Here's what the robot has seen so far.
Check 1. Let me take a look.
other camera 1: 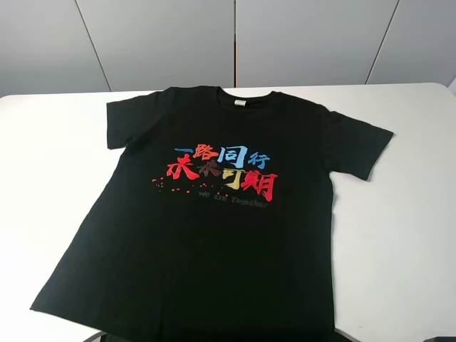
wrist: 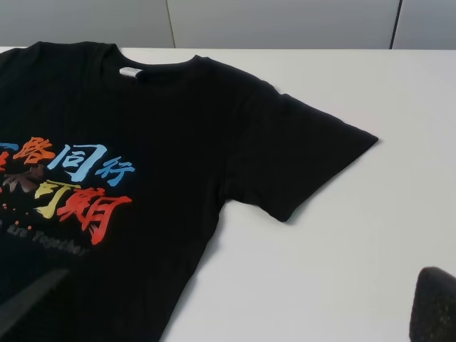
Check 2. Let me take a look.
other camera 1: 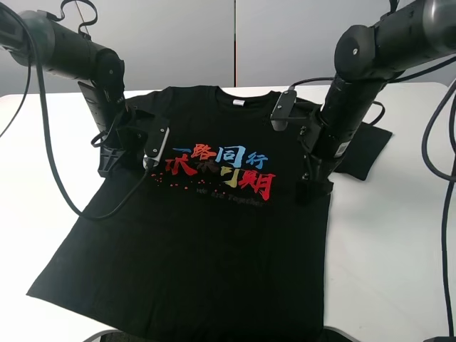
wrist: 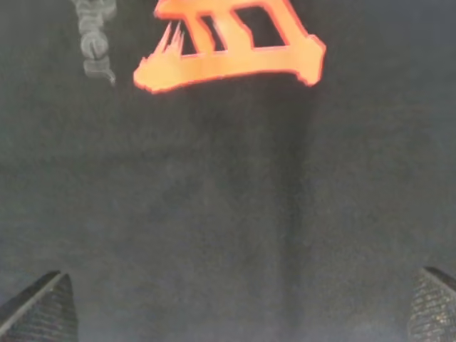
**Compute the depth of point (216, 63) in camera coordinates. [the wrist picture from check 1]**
0.605 m

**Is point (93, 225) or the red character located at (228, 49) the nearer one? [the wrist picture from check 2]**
the red character located at (228, 49)

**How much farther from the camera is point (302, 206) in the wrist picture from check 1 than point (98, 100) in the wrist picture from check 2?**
0.294 m

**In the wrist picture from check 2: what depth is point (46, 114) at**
0.159 m

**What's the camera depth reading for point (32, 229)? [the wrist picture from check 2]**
0.173 m

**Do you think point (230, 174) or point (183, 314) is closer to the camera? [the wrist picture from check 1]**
point (183, 314)

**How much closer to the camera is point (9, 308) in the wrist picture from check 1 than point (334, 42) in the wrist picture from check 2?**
0.047 m

